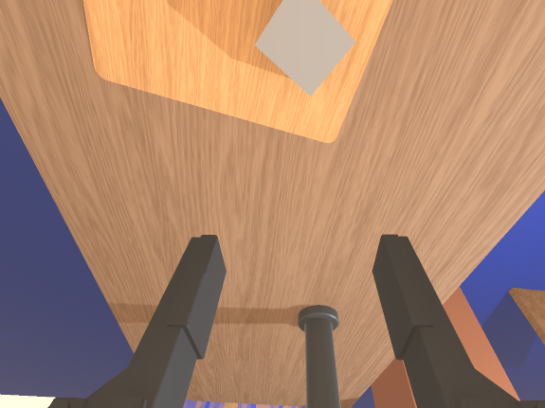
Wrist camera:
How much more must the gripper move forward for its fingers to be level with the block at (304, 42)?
Something like 21.2 cm.

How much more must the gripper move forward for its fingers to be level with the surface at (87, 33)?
Something like 25.1 cm.

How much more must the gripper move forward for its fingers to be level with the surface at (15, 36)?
Something like 25.1 cm.

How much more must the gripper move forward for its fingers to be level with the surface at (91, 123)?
Something like 25.4 cm.

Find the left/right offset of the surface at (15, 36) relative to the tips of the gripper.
Looks like 28.3 cm left.

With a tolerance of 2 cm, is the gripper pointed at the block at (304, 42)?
No.

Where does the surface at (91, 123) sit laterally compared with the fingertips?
My estimate is 24.9 cm left.

